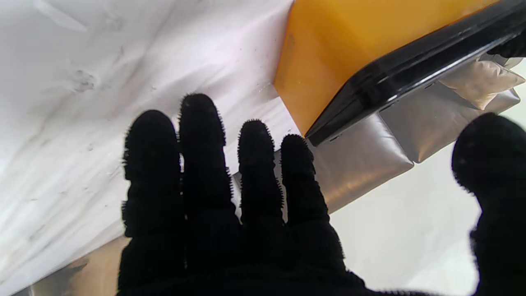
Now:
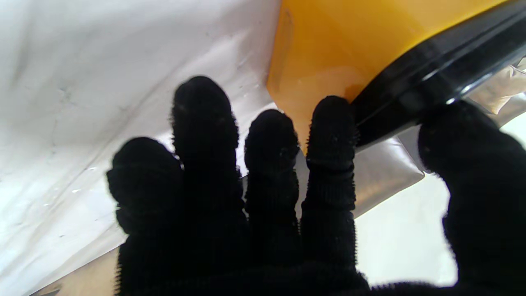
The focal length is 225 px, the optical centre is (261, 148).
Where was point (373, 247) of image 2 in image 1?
[366, 227]
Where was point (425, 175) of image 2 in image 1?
[415, 164]
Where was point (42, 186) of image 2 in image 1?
[113, 157]
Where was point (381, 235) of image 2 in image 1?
[373, 217]
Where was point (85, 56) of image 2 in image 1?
[169, 65]
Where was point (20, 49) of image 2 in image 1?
[139, 62]
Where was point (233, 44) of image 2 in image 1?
[256, 55]
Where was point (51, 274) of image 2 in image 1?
[83, 247]
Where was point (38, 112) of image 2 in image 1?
[133, 100]
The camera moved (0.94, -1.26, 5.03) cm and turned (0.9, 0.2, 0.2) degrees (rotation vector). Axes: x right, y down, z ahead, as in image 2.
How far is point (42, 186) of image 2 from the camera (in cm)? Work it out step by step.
In image 1: (113, 157)
Lens distortion: small
With the camera's turn undone = (113, 157) rotated by (-0.9, -0.2, -0.2) degrees = (112, 161)
Shift in x = 112 - 42 = 70 px
Pixels from centre = 112 - 261 = -149 px
Depth = (focal length * move right - pixels from centre * move ahead) / shift = (225 * 0.94 - (-149) * 5.03) / 70 = (211.5 - (-749.47)) / 70 = 960.97 / 70 = 13.7 cm
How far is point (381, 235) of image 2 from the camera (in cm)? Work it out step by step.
In image 1: (373, 217)
Lens distortion: small
With the camera's turn undone = (373, 217) rotated by (-0.9, -0.2, -0.2) degrees = (373, 220)
Shift in y = 220 - 235 = -15 px
Pixels from centre = 220 - 148 = 72 px
Depth = (focal length * move down - pixels from centre * move ahead) / shift = (225 * (-1.26) - 72 * 5.03) / (-15) = (-283.5 - 362.16) / (-15) = -645.66 / (-15) = 43.0 cm
